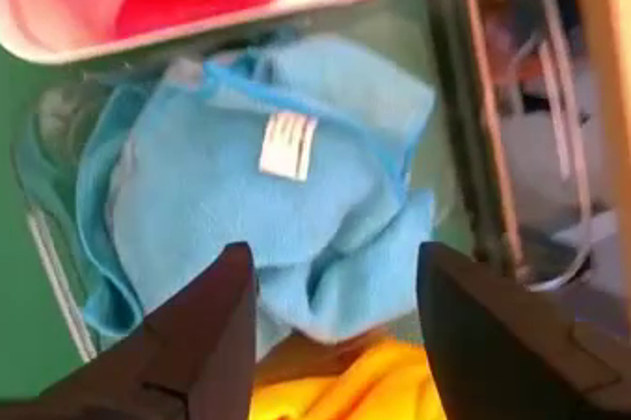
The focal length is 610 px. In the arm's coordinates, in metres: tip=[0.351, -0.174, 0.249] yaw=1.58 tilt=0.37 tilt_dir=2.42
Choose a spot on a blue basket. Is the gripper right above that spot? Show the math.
Blue basket: pixel (239, 225)
Where the gripper would land: (210, 191)
Offset right in the picture ≈ 0.013 m
Offset up in the picture ≈ -0.014 m
Picture right, in the arm's axes = (cos(yaw), sin(yaw)) = (cos(1.58), sin(1.58)) = (-0.009, 1.000)
Picture up, in the arm's axes = (-sin(yaw), cos(yaw)) = (-1.000, -0.009)
Move = offset right × picture right + offset up × picture up = 0.013 × (-0.009, 1.000) + (-0.014) × (-1.000, -0.009) = (0.014, 0.013) m
Goal = tip + move = (0.351, -0.174) + (0.014, 0.013) = (0.365, -0.161) m
Distance to move = √(0.014² + 0.013²) = 0.019 m
Lined up (within 0.02 m)? 0.019 < 0.02, so yes
